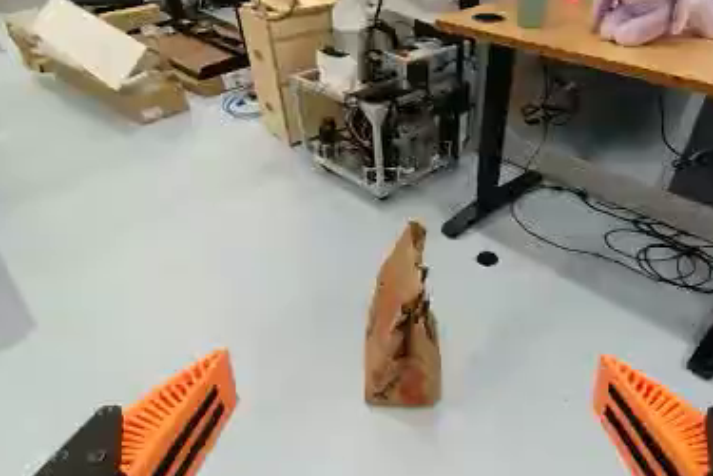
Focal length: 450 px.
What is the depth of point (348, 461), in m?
1.009
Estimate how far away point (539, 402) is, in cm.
112.3
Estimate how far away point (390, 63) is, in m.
1.575
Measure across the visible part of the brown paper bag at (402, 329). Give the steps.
Actual size ≈ 43.8 cm
Opposite edges: (402, 229), (402, 406)
Apparent size = 406 - 229 = 177 px
